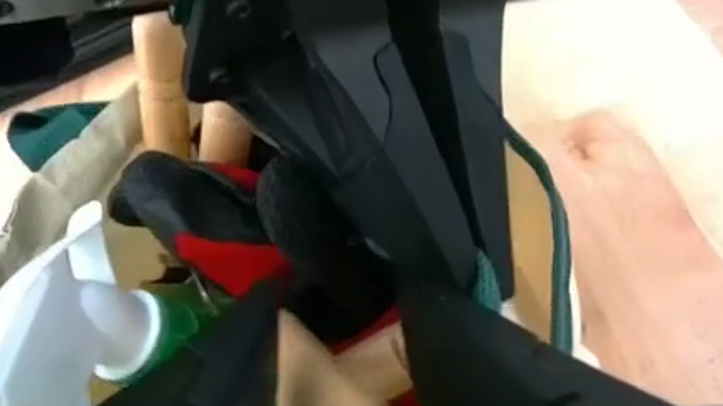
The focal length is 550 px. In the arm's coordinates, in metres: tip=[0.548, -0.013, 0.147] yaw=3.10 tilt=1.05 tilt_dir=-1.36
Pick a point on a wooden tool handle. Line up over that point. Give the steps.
Wooden tool handle: pixel (157, 34)
Where the gripper would land: (343, 304)
Error right in the picture ~ -0.037 m
Error up in the picture ~ 0.072 m
Picture right, in the arm's axes = (cos(yaw), sin(yaw)) = (cos(3.10), sin(3.10)) = (-0.999, 0.042)
Picture up, in the arm's axes = (-sin(yaw), cos(yaw)) = (-0.042, -0.999)
Move = error right * picture right + error up * picture up = -0.037 * (-0.999, 0.042) + 0.072 * (-0.042, -0.999) = (0.034, -0.073) m
Target = tip + move = (0.548, -0.013) + (0.034, -0.073) = (0.582, -0.086) m
Length of the move = sqrt(0.034**2 + (-0.073)**2) = 0.081 m
Lined up to begin with (within 0.02 m)? 0.081 >= 0.02, so no
